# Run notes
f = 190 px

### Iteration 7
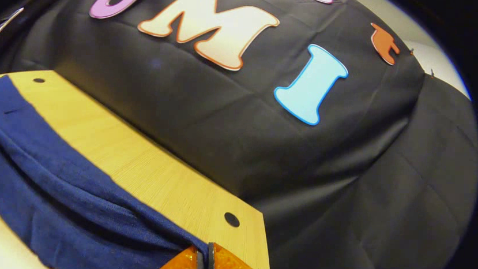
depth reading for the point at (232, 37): 49.3 centimeters
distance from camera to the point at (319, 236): 62.0 centimeters
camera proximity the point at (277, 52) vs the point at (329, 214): the point at (277, 52)
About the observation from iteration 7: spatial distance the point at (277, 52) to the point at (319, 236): 80.2 centimeters

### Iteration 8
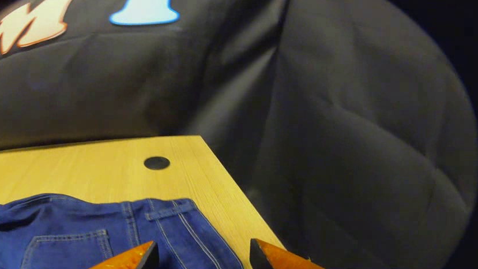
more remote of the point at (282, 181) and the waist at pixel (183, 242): the point at (282, 181)

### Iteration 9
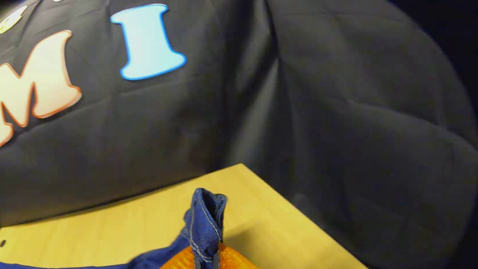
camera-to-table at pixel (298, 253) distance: 24.4 centimeters
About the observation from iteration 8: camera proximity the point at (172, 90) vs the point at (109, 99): the point at (109, 99)
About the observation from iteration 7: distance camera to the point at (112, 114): 55.4 centimeters
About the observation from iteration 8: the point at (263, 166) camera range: 74.7 centimeters
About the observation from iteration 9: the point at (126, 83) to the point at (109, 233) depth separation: 10.6 centimeters
